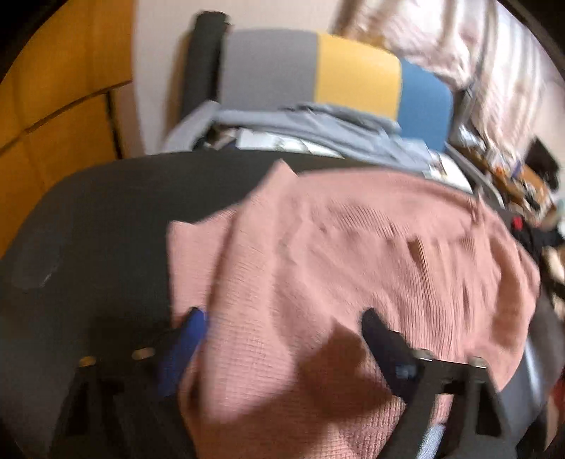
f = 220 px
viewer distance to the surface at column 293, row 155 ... 362 mm
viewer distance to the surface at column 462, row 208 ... 243 mm
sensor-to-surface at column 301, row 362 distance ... 118 mm
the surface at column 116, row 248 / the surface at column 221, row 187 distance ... 160 mm
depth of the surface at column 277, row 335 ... 130 mm
